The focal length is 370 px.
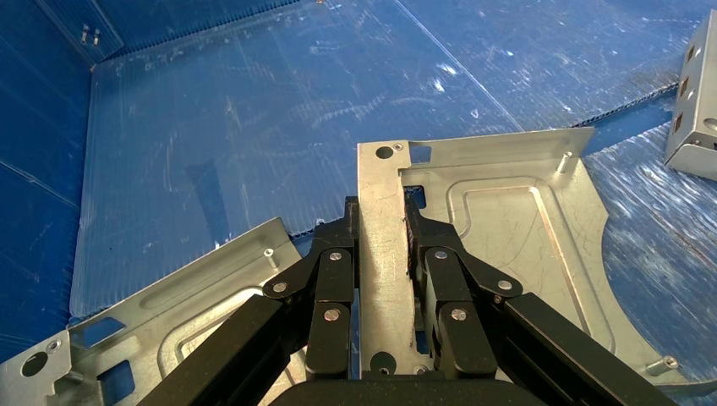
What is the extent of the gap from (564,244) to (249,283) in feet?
0.477

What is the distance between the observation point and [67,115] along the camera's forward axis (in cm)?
24.4

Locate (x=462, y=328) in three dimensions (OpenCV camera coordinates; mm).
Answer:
(25, 29, 88)

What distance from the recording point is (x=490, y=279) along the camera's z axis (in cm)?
11.0

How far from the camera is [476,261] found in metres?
0.119

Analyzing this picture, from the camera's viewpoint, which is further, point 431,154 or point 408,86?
point 408,86

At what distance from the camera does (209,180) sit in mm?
212

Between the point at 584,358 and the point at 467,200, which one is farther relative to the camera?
the point at 467,200

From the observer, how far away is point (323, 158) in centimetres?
21.2

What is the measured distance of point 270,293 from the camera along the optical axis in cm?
10.5

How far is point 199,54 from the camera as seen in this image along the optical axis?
28.9 centimetres

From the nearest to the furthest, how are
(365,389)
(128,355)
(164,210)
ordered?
(365,389) → (128,355) → (164,210)

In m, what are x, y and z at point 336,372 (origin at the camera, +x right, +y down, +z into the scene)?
(-0.005, 0.035, 0.078)

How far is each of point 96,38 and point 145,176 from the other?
0.152m

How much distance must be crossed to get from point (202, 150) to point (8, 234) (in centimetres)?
9.9

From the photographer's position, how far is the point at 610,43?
0.800 ft

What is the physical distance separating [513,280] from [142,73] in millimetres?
304

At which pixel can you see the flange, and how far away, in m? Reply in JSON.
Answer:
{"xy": [382, 253], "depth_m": 0.145}
